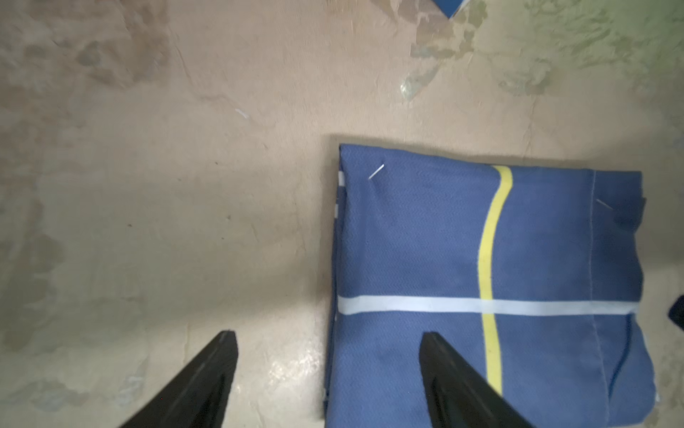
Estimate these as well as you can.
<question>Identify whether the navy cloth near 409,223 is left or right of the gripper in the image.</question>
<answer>right</answer>
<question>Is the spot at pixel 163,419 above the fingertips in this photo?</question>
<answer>no</answer>
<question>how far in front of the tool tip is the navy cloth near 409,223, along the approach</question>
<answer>0.070 m</answer>
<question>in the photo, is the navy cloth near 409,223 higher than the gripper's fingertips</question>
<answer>yes</answer>
